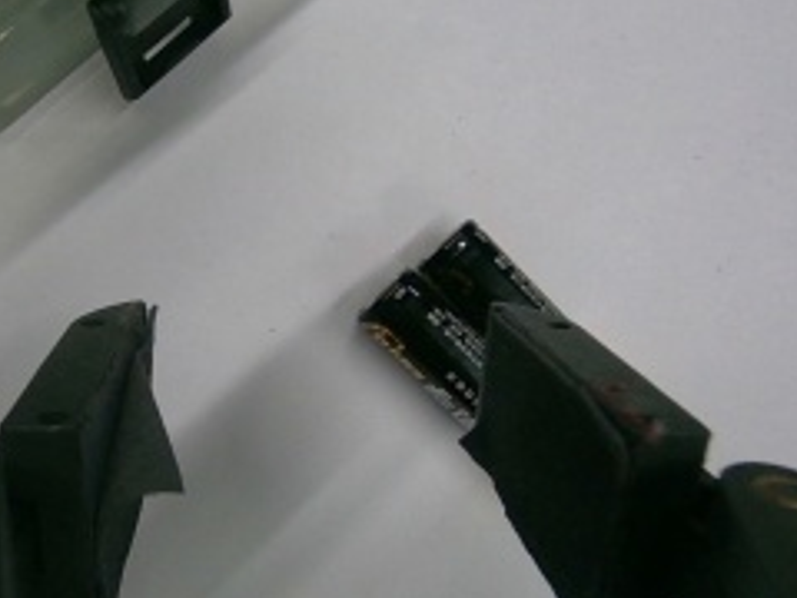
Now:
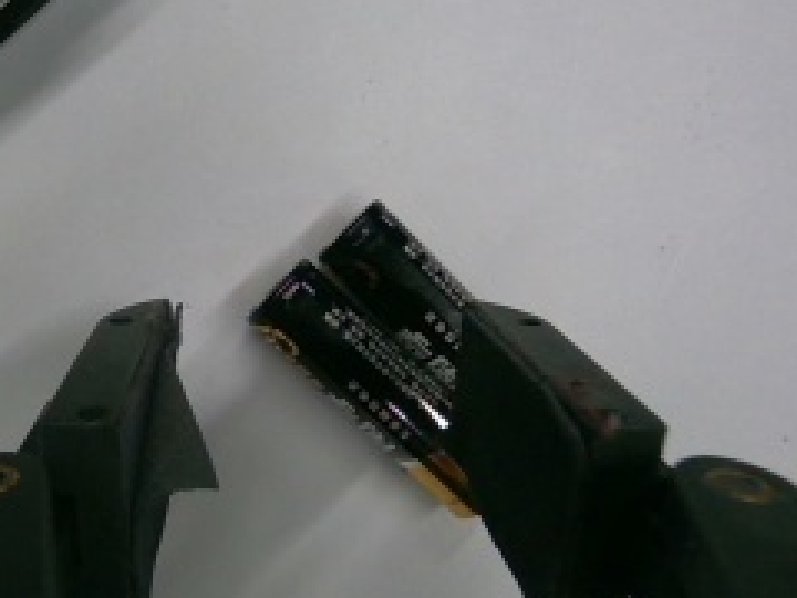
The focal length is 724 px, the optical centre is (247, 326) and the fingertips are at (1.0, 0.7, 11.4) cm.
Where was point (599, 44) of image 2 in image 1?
[659, 90]
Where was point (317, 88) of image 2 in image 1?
[415, 123]
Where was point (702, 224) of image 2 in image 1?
[755, 248]
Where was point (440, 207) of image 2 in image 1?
[520, 228]
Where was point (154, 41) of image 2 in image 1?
[277, 83]
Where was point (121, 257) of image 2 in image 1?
[245, 265]
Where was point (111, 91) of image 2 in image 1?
[240, 124]
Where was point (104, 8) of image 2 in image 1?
[236, 55]
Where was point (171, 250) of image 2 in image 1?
[289, 259]
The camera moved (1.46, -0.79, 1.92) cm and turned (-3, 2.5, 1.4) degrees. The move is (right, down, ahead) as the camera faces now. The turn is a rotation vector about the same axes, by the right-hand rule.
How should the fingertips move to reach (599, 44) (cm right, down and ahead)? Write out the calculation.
Match in image 1: (659, 90)
Lens distortion: small, but the shift is too small to rely on once the turn is undone
Depth ≈ 14.0 cm
Right of the camera = (x − centre x) × depth / focal length = (599 − 247) × 14.0 / 724 = 6.8 cm
Down from the camera = (y − centre y) × depth / focal length = (44 − 326) × 14.0 / 724 = -5.5 cm
Offset = (right, down, depth) − fingertips = (6.8, -5.5, 14.0) − (1.0, 0.7, 11.4) = (5.8, -6.2, 2.6) cm
Between the fingers? no
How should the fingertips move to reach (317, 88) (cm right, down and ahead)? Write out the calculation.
Match in image 1: (415, 123)
Lens distortion: small
Corrected for the turn = (415, 123) rotated by (3, -2.5, -1.4) degrees = (379, 80)
Parallax in x = 379 − 317 = 62 px
Pixels from centre = 379 − 247 = 132 px
Depth = (focal length × move right − pixels from centre × move ahead) / parallax = (724 × 1.46 − 132 × 1.92) / 62 = (1057.04 − 253.44) / 62 = 803.6 / 62 = 13.0 cm
Right of the camera = (x − centre x) × depth / focal length = (317 − 247) × 13.0 / 724 = 1.3 cm
Down from the camera = (y − centre y) × depth / focal length = (88 − 326) × 13.0 / 724 = -4.3 cm
Offset = (right, down, depth) − fingertips = (1.3, -4.3, 13.0) − (1.0, 0.7, 11.4) = (0.3, -5.0, 1.6) cm
Between the fingers? no
